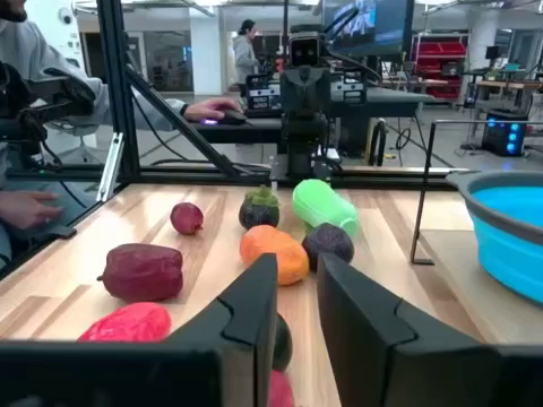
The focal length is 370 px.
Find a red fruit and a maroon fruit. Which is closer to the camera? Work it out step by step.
Red fruit: at (186, 216), depth: about 53.5 cm
Maroon fruit: at (140, 277), depth: about 37.1 cm
Compare the depths: 37.1 < 53.5
Closer to the camera: maroon fruit
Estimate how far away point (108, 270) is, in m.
0.37
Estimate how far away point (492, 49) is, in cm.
439.3
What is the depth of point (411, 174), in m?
0.78
